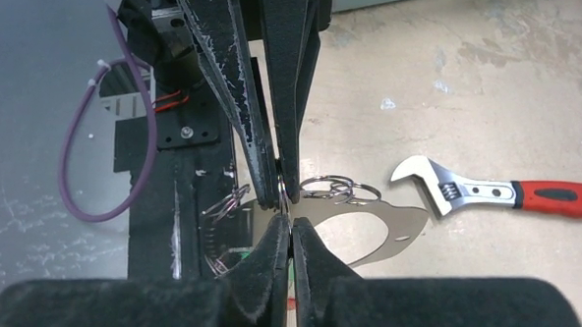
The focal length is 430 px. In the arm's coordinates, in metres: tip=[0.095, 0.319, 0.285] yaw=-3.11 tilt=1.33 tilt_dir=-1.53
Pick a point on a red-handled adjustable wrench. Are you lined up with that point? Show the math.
Red-handled adjustable wrench: pixel (574, 200)
Where the gripper would land, going straight down: (304, 315)
Gap right in the picture ~ 0.265 m
Gap up in the picture ~ 0.099 m
Picture right, in the arm's axes = (cos(yaw), sin(yaw)) = (cos(-3.11), sin(-3.11)) = (-1.000, -0.032)
Picture up, in the arm's axes = (-sin(yaw), cos(yaw)) = (0.032, -1.000)
Move = gap right * picture right + gap up * picture up = 0.265 * (-1.000, -0.032) + 0.099 * (0.032, -1.000) = (-0.262, -0.107) m
Target = tip + move = (0.095, 0.319) + (-0.262, -0.107) = (-0.167, 0.212) m
Distance to move = sqrt((-0.262)**2 + (-0.107)**2) = 0.283 m
Lined up (within 0.02 m)? 0.283 >= 0.02, so no
